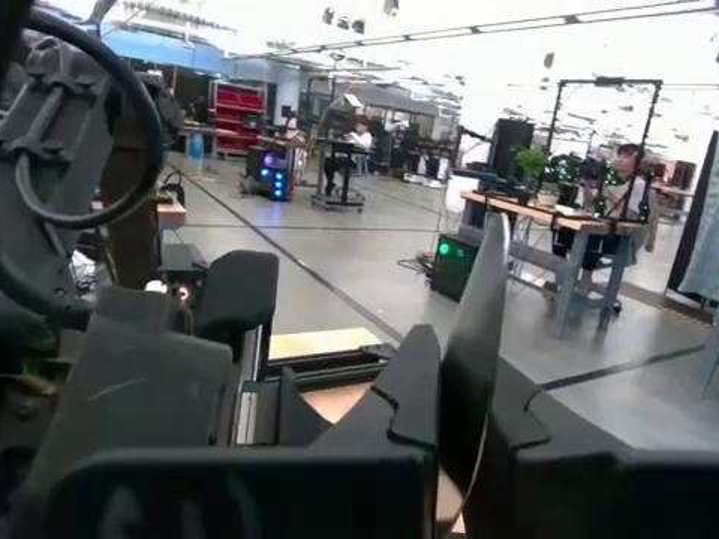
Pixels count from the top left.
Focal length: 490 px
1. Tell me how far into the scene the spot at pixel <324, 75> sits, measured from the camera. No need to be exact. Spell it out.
five hundred seventy-five centimetres
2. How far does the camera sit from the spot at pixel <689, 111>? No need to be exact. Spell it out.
four hundred sixty-two centimetres
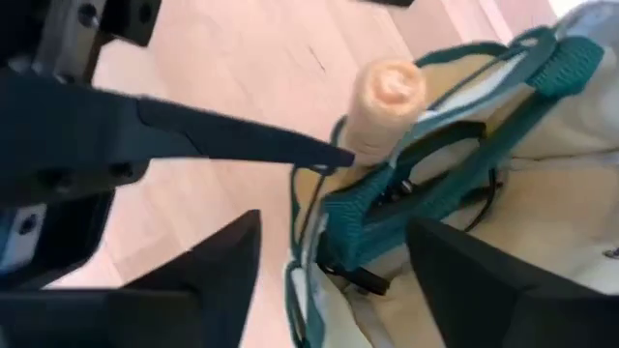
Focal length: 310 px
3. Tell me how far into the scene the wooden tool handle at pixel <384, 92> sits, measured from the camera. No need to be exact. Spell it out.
eight centimetres
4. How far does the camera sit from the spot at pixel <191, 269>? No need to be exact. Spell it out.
seven centimetres
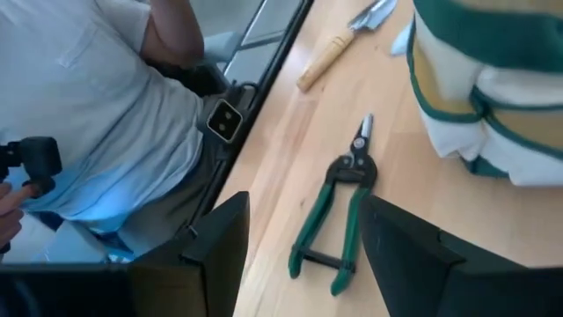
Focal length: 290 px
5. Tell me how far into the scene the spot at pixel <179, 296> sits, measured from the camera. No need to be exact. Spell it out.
five centimetres
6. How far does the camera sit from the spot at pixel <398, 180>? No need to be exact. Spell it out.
twenty-three centimetres
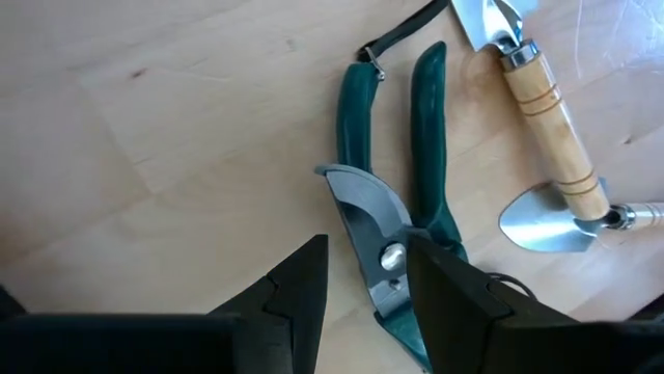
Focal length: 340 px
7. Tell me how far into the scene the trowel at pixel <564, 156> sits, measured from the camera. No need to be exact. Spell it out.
eighteen centimetres
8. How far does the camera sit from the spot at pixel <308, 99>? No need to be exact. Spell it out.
fourteen centimetres
